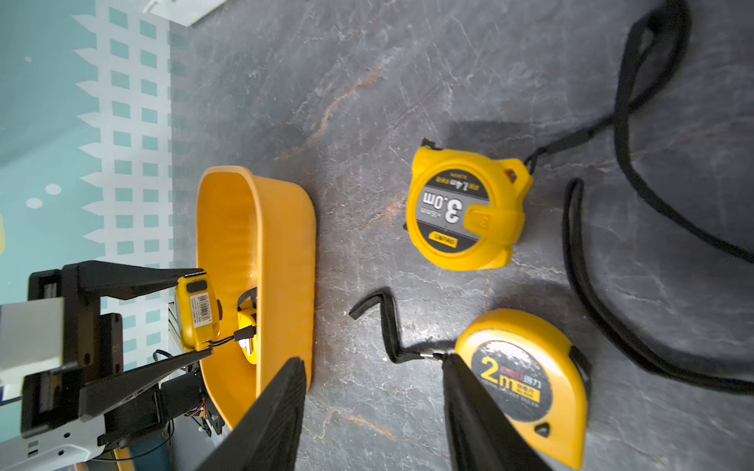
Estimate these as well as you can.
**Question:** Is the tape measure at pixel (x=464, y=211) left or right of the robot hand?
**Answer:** Pretty sure it's right.

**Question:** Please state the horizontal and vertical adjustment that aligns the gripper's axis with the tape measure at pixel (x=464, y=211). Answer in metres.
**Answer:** The gripper should go 0.045 m to the right and 0.036 m up.

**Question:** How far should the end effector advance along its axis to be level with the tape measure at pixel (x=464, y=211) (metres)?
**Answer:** Roughly 0.059 m ahead of the tips.

